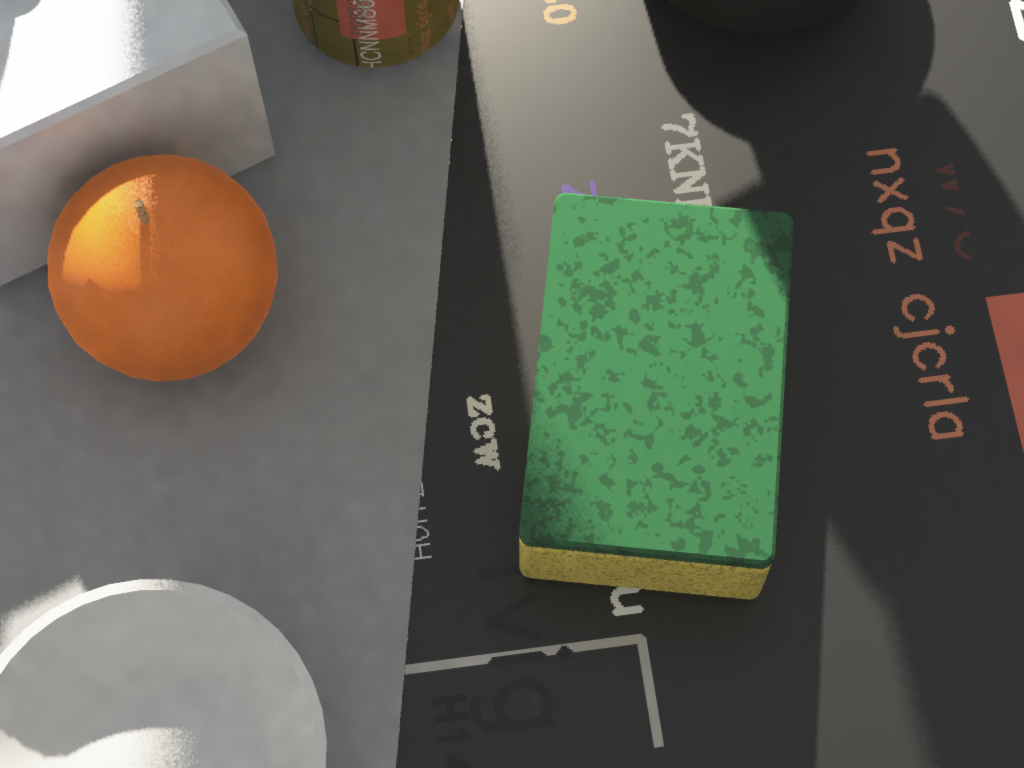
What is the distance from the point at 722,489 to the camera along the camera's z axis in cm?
53.7

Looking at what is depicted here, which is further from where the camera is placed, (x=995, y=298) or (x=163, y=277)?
(x=995, y=298)

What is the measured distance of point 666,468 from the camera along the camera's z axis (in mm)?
539

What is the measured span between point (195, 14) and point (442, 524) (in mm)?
159

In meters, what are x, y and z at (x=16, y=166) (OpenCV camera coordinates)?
(-0.136, -0.060, 0.548)

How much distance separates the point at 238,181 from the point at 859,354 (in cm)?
19.6

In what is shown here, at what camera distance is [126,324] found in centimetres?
54.2

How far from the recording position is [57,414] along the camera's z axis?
584 millimetres

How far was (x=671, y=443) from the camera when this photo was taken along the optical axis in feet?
1.777

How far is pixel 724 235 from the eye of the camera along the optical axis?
0.565 meters

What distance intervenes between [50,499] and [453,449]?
0.117 meters

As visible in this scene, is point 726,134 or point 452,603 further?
point 726,134

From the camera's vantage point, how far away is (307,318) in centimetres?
59.5

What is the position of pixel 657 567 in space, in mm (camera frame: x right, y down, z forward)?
(40, 50, 541)

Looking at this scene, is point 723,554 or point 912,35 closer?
point 723,554

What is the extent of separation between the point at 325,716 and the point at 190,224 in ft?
0.460

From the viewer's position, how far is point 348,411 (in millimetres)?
584

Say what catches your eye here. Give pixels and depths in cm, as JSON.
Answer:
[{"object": "sponge", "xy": [658, 397], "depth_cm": 54.7}]
